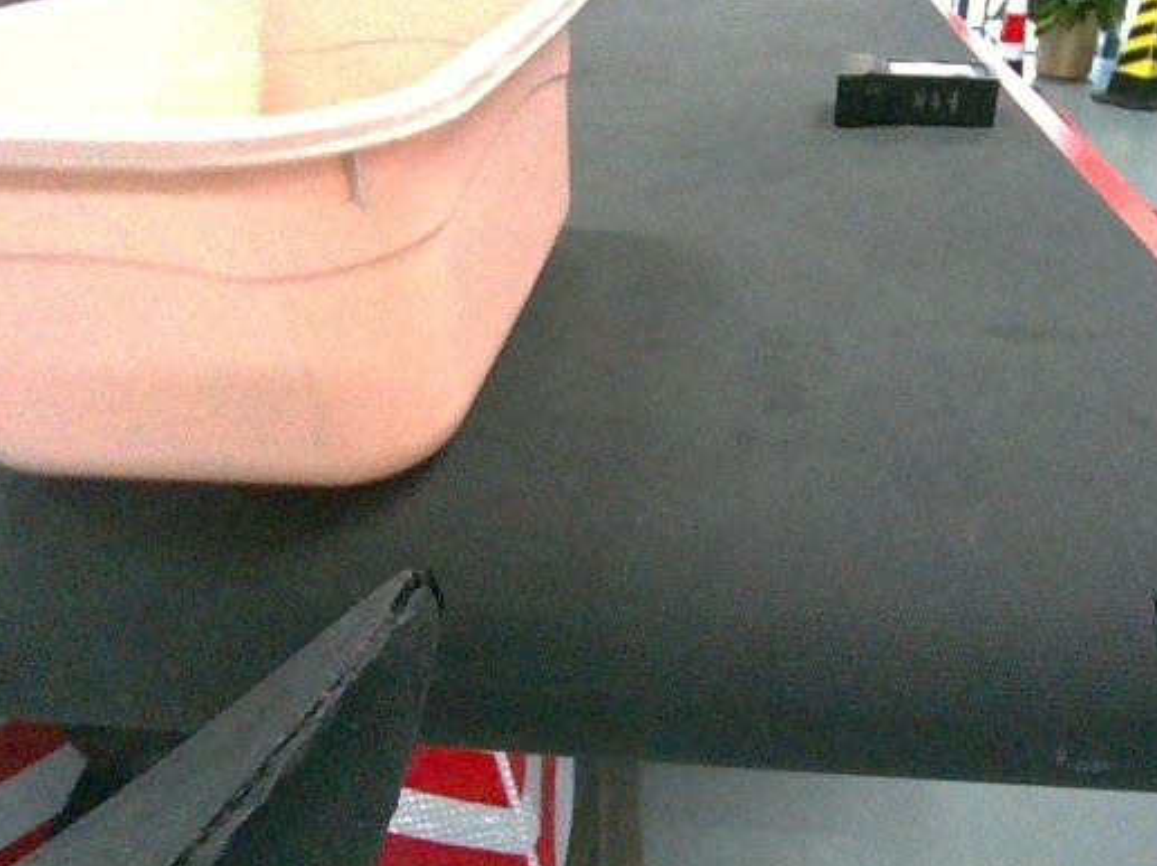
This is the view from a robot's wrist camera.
> What is the Euclidean distance between the box @ [251, 218] and the small black case @ [916, 95], in cm?
Around 65.0 cm, point to point.
> how long is the thing, the small black case @ [916, 95]
(Unit: cm)
My estimate is 14.3 cm.
> Give the depth of the small black case @ [916, 95] relative to the camera. (Unit: cm)
Estimated at 78.3 cm.
> Depth estimate for the box @ [251, 218], please. (Unit: cm)
Close to 25.2 cm.
